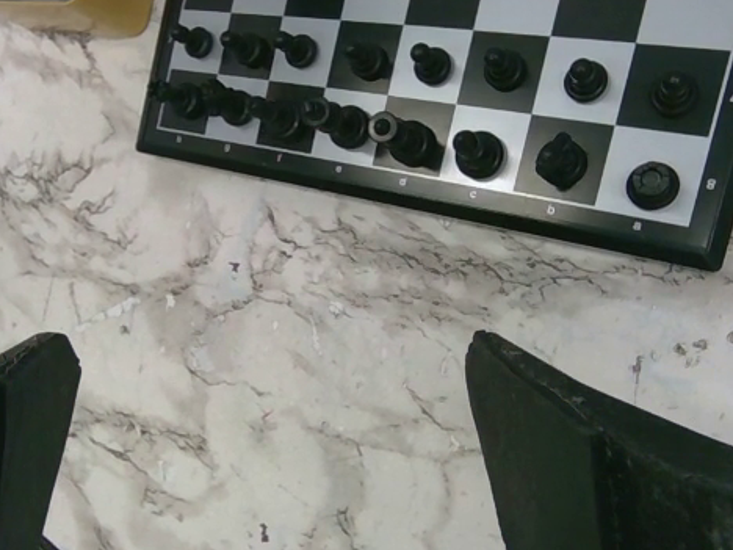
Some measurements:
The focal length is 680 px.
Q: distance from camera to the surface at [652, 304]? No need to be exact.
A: 28 centimeters
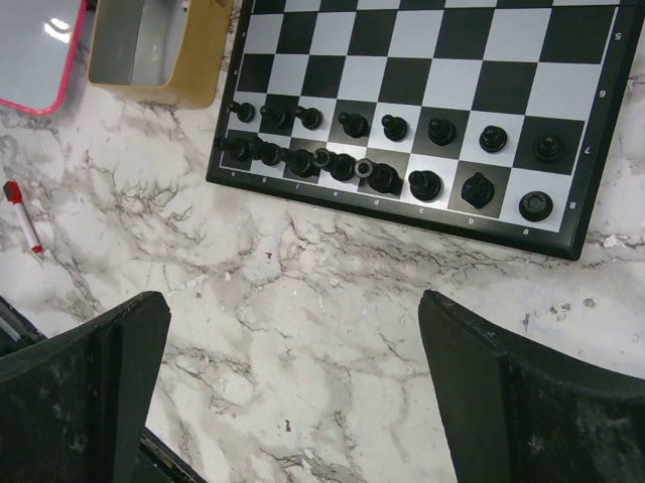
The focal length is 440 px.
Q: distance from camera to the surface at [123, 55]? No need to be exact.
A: 43 centimeters
